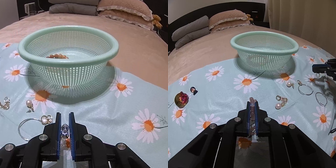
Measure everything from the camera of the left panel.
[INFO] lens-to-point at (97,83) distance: 224 millimetres
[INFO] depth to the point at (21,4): 1539 millimetres
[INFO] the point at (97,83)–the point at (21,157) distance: 190 millimetres
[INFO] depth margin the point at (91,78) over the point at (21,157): 149 millimetres
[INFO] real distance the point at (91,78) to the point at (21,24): 849 millimetres
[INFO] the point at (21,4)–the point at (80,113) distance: 2466 millimetres
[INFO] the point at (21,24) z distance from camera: 692 millimetres
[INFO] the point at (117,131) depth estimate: 155 millimetres
